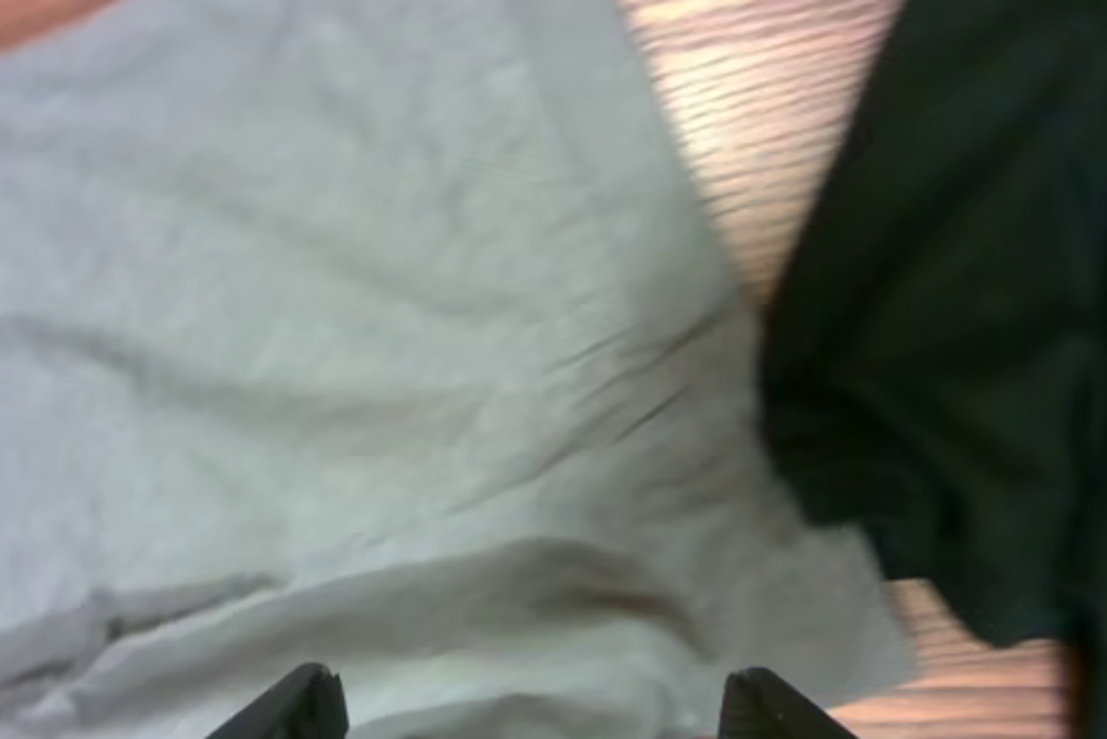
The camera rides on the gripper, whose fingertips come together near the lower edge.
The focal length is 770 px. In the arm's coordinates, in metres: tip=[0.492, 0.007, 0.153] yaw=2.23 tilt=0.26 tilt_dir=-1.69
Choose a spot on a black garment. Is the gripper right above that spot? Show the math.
Black garment: at (1029, 310)
Spot straight below the gripper: (626, 416)
Error right in the image ≈ 0.104 m
Error up in the image ≈ 0.038 m
Image right, in the arm's axes = (cos(yaw), sin(yaw)) = (cos(2.23), sin(2.23)) = (-0.612, 0.790)
Image up, in the arm's axes = (-sin(yaw), cos(yaw)) = (-0.790, -0.612)
Move = error right · image right + error up · image up = 0.104 · (-0.612, 0.790) + 0.038 · (-0.790, -0.612) = (-0.094, 0.059) m
New position = tip + move = (0.492, 0.007) + (-0.094, 0.059) = (0.398, 0.066) m
Distance to move = √((-0.094)² + 0.059²) = 0.111 m
Lined up (within 0.02 m)? 0.111 ≥ 0.02, so no
